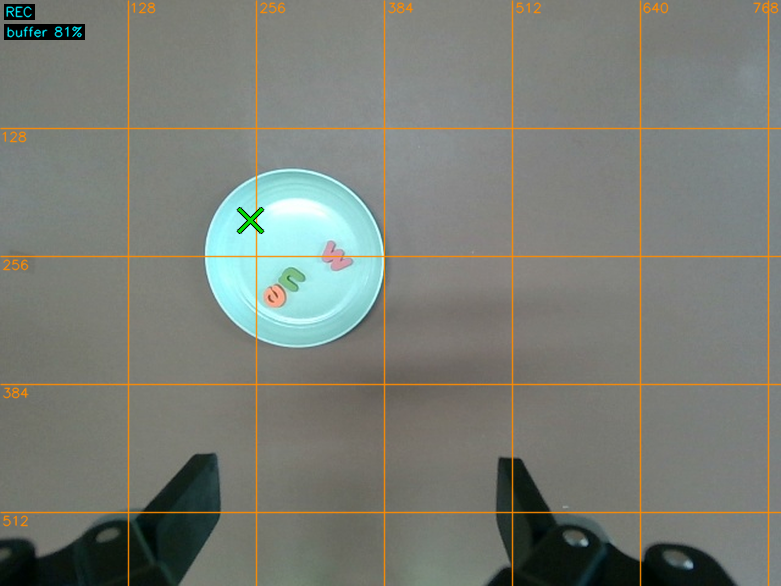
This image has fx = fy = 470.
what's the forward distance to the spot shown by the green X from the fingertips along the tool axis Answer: 15.3 inches
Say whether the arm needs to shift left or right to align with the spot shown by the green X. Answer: Left
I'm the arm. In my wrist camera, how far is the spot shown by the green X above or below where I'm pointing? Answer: 4.0 inches up
